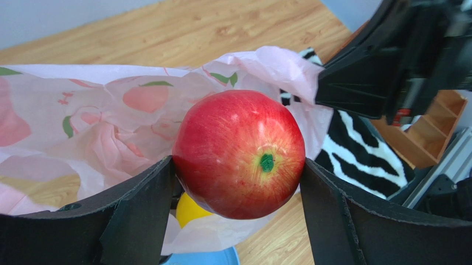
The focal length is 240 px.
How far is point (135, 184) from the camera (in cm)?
9.9
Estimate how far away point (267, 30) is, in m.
0.64
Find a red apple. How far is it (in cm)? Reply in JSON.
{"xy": [238, 150], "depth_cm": 11.3}
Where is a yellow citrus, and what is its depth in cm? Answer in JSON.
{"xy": [189, 212], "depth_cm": 32.3}
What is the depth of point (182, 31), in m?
0.57
